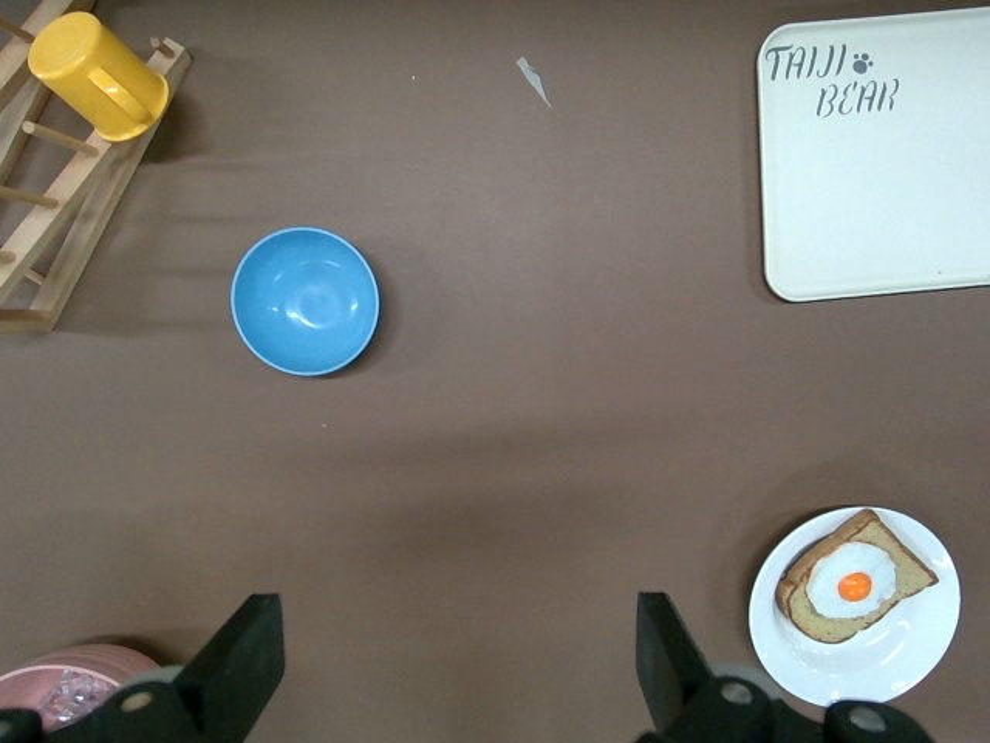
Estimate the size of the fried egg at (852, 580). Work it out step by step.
True span ≈ 8.7 cm
Opposite edges: (809, 580), (894, 580)
Span in the image = 894 − 809 = 85 px
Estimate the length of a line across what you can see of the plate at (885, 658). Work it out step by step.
True span ≈ 22.8 cm
Opposite edges: (748, 613), (959, 596)
Span in the image = √((959 − 748)² + (613 − 596)²) = 212 px
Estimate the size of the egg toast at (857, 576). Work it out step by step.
True span ≈ 13.5 cm
Opposite edges: (793, 624), (902, 544)
Span in the image = √((902 − 793)² + (624 − 544)²) = 135 px
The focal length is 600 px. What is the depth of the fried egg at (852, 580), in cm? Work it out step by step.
Depth = focal length × true span / span in the image = 600 × 8.7 / 85 = 61.4 cm
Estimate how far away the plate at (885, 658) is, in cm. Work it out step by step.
Depth = focal length × true span / span in the image = 600 × 22.8 / 212 = 64.5 cm
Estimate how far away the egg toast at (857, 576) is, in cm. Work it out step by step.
Depth = focal length × true span / span in the image = 600 × 13.5 / 135 = 60.0 cm
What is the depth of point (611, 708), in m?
0.66
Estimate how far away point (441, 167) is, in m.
0.59
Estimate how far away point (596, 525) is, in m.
0.63
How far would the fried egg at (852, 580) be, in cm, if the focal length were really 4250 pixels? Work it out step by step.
Depth = focal length × true span / span in the image = 4250 × 8.7 / 85 = 435.0 cm
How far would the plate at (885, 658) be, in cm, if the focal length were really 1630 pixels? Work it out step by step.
Depth = focal length × true span / span in the image = 1630 × 22.8 / 212 = 175.3 cm
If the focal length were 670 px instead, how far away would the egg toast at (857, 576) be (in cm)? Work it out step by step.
Depth = focal length × true span / span in the image = 670 × 13.5 / 135 = 67.0 cm
